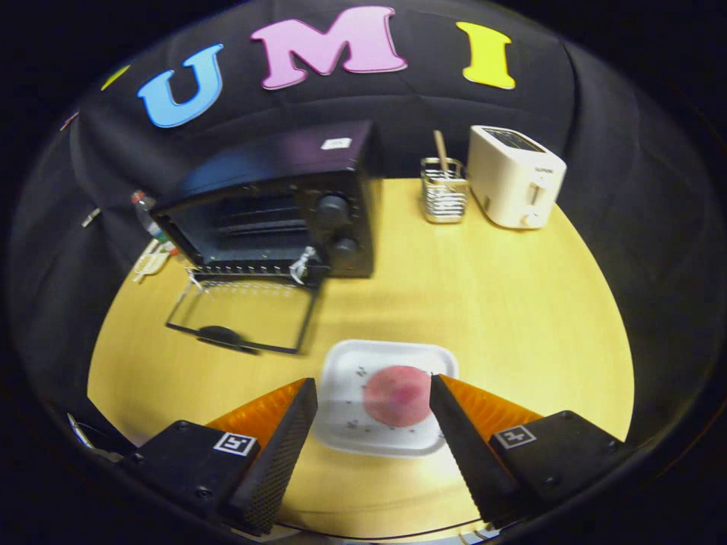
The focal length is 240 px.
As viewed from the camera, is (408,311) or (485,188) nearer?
(408,311)

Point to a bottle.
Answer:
[147, 216]

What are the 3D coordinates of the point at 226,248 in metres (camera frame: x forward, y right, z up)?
(0.421, -0.269, 0.054)

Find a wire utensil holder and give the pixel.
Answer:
[444, 194]

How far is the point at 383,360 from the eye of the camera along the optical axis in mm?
281

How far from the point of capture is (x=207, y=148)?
550 mm

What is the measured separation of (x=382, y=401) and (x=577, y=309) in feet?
1.176

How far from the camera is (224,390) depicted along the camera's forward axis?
268mm

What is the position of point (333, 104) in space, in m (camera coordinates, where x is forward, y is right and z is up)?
(0.472, -0.082, 0.495)

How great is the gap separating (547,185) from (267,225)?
51.4cm

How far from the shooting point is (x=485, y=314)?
0.307m

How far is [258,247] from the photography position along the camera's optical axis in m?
0.408

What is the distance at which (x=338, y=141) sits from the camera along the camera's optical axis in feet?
0.969

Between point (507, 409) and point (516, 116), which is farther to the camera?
point (516, 116)

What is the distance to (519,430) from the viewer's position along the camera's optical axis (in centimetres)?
5.7

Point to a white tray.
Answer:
[350,371]

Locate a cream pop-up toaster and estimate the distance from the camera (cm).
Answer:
[515, 175], 30.5 cm

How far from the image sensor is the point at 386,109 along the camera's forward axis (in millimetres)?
484

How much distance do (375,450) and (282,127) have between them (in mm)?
800

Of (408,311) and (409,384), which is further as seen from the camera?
(408,311)

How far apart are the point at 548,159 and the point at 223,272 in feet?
1.954

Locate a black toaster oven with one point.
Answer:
(282,208)
